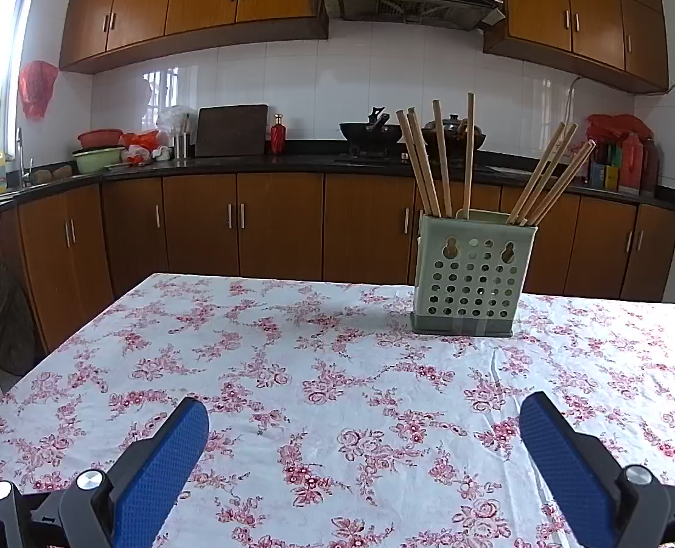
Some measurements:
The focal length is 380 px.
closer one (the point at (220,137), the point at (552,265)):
the point at (552,265)
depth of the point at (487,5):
4 ft
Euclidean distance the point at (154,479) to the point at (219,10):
7 ft
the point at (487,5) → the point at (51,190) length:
7 ft
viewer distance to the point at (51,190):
4 ft
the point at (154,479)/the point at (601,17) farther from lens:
the point at (601,17)
